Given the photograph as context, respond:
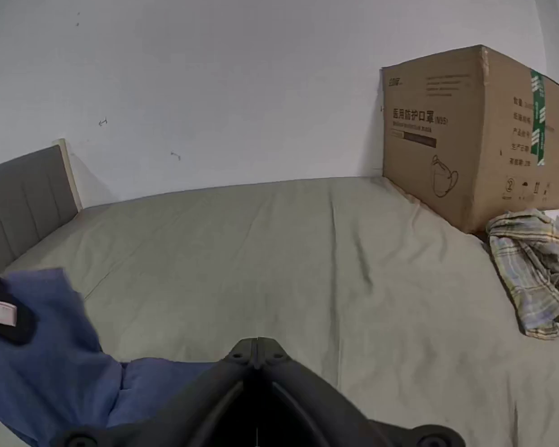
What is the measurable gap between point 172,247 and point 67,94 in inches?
40.65

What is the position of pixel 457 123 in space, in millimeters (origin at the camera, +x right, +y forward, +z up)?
(499, 575, 280)

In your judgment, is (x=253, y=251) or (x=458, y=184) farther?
(x=458, y=184)

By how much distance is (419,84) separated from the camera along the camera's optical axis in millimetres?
716

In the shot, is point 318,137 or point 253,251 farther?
point 318,137

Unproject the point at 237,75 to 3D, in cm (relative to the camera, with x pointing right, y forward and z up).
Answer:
(-15.9, 92.1, 60.0)

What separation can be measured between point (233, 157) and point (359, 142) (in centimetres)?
55.2

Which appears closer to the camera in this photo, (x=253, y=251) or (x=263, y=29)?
(x=253, y=251)

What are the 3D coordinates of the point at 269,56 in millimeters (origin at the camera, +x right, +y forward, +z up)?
(-28, 898, 675)

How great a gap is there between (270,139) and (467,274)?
2.855 feet

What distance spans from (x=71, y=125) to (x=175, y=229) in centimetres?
87.3

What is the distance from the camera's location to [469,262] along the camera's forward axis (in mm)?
460

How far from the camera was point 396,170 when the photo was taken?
39.19 inches

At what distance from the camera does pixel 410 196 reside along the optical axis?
0.844 m

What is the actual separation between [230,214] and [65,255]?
0.544 meters

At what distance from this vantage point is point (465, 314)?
33.6 cm

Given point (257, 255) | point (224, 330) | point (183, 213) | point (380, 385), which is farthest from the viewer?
point (183, 213)

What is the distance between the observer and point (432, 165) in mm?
728

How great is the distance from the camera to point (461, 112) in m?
0.548

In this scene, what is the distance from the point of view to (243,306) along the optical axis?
40.0cm

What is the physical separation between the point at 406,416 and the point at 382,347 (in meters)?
0.107

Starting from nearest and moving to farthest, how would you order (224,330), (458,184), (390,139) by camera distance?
1. (224,330)
2. (458,184)
3. (390,139)

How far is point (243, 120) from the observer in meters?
1.000
